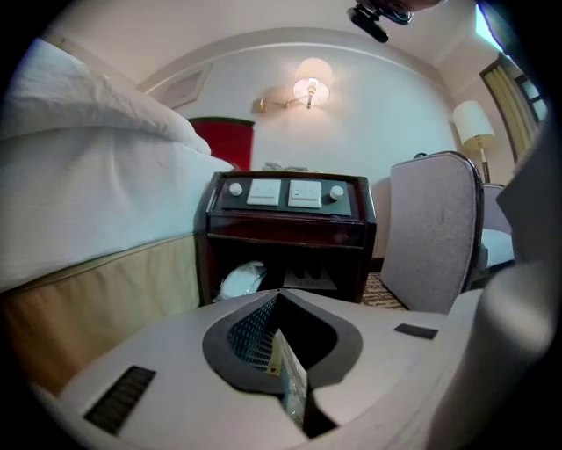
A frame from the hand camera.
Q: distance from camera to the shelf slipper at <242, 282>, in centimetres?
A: The depth is 37.5 centimetres.
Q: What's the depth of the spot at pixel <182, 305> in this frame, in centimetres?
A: Depth: 32.3 centimetres.
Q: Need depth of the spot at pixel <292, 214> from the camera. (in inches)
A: The spot at pixel <292, 214> sits about 13.6 inches away.
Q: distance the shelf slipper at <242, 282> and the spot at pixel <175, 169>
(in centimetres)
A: About 37.5 centimetres apart.
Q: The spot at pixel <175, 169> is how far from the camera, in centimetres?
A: Its depth is about 29.1 centimetres.
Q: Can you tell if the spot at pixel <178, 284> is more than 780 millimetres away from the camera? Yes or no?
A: No.
